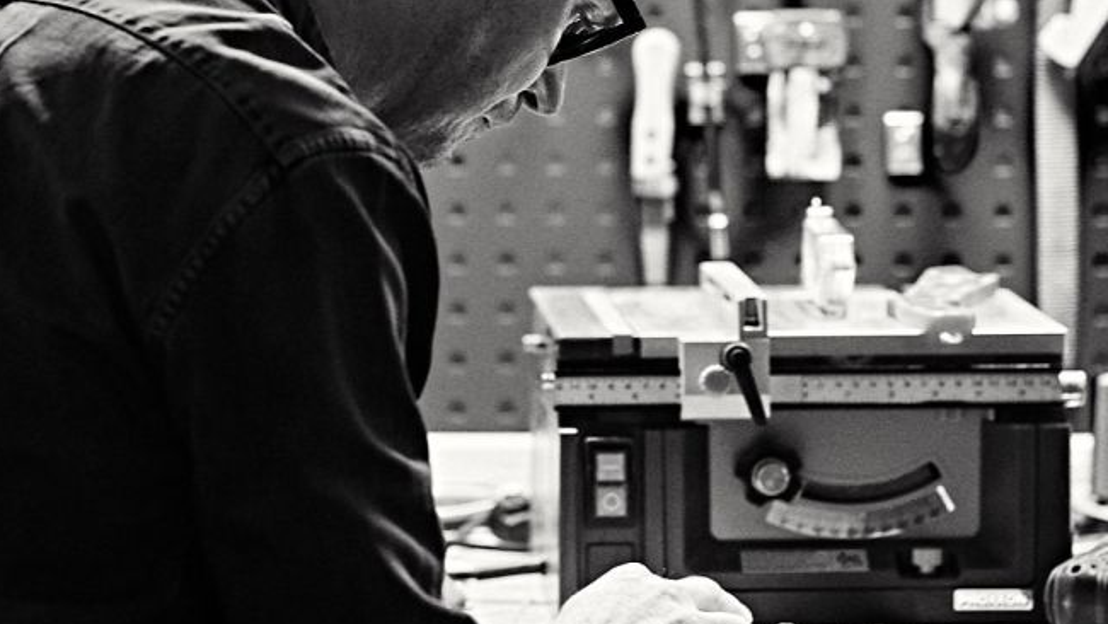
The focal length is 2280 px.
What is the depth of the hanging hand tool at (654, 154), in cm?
275.2
